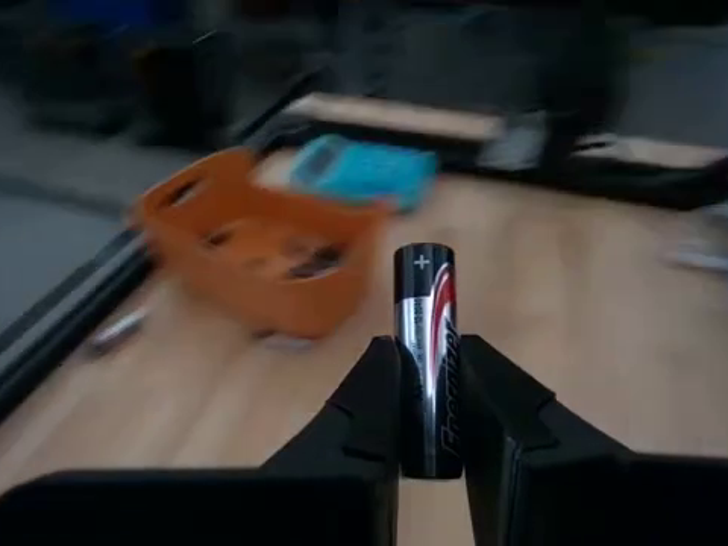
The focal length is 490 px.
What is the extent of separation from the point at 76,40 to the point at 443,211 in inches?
95.44

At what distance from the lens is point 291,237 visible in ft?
1.648

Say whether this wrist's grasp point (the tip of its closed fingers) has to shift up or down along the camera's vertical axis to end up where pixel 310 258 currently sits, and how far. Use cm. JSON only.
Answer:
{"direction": "up", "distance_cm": 3.4}

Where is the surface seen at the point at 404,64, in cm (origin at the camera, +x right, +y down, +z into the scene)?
(24.2, -125.8, 296.3)

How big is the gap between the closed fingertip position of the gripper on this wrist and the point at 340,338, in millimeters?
305

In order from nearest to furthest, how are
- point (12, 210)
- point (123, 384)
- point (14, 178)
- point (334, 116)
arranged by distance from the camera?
point (123, 384) < point (334, 116) < point (12, 210) < point (14, 178)

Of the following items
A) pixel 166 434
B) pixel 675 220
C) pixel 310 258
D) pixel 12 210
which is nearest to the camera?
pixel 166 434

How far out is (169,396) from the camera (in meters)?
0.365

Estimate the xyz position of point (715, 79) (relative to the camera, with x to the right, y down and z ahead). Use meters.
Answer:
(1.842, -1.015, 2.550)

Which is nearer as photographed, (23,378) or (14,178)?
(23,378)

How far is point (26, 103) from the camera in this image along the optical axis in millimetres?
2537

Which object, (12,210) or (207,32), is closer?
(12,210)

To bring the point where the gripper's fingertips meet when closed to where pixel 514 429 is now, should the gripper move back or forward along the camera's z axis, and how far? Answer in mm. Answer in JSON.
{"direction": "back", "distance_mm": 44}

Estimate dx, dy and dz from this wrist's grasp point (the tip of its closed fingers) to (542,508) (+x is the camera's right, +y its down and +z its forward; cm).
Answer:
(0.8, 0.5, -5.8)

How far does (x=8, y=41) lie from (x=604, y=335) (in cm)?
298.3

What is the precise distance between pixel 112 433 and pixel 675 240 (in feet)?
1.817

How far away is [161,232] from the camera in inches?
15.38

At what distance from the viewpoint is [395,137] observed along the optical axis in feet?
2.185

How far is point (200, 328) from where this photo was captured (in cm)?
41.8

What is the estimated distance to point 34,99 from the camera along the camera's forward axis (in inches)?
98.78

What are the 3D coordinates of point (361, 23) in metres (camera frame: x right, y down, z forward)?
(-0.013, -1.356, 2.668)

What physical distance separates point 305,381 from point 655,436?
25.6cm

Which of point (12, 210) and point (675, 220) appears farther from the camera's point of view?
point (12, 210)

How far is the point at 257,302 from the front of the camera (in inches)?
15.40

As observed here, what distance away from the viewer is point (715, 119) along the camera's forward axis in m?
2.406

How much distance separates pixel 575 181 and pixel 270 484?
2.009ft

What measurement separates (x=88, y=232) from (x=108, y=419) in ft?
6.006
